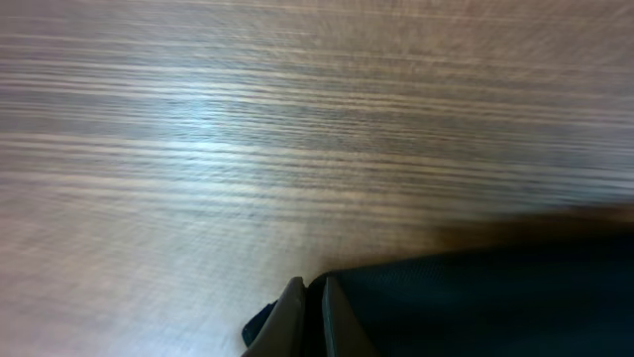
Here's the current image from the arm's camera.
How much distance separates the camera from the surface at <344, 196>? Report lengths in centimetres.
Roughly 12 cm from the viewpoint.
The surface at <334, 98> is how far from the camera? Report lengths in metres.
0.12 m.
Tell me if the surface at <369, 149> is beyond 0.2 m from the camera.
no
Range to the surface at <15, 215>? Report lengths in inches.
Estimated at 5 in.
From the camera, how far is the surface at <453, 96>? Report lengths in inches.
Roughly 4 in.
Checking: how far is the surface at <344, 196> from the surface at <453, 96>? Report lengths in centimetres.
Roughly 5 cm.
